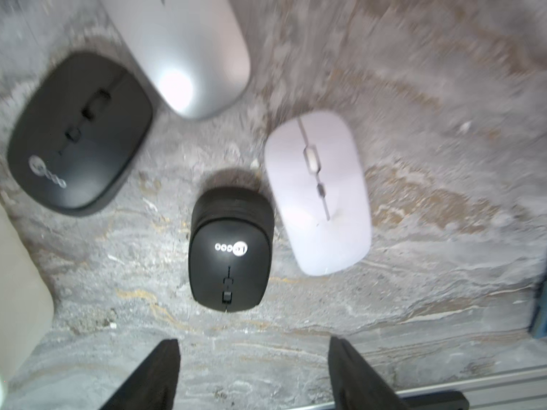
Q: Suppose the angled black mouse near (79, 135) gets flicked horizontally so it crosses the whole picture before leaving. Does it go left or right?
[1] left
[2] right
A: [2] right
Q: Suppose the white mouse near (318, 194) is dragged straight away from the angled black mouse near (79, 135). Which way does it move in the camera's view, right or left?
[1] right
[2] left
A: [1] right
